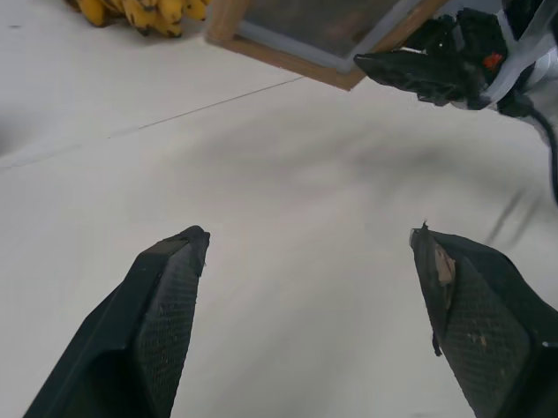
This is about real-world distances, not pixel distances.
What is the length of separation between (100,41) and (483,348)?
0.523 m

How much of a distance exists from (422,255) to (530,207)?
0.361 metres

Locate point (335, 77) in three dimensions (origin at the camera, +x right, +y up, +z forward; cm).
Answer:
(4.5, 10.5, 27.8)

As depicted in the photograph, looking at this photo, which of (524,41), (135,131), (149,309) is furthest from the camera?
(135,131)

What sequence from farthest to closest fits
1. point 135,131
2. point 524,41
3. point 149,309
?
point 135,131 → point 524,41 → point 149,309

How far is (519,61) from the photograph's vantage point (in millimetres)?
242

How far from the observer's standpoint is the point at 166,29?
469mm

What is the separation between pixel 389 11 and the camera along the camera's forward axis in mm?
224

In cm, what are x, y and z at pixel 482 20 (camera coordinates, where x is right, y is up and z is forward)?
(14.4, 13.4, 24.5)

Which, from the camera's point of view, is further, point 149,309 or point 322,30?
point 322,30

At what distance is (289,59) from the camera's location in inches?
10.38

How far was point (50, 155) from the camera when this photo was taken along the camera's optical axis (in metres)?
0.302

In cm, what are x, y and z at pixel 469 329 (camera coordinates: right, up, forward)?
(3.9, -2.5, 7.1)

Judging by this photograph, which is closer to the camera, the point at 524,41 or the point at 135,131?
the point at 524,41

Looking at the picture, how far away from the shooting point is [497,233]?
0.335m

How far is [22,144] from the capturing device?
30.4cm

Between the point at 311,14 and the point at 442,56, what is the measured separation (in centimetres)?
10.3

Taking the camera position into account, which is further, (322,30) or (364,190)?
(364,190)

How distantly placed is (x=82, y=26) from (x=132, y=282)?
20.60 inches

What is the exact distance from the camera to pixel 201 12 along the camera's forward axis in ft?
1.593

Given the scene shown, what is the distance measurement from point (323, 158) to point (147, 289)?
0.315 meters

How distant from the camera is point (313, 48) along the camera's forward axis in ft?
0.836
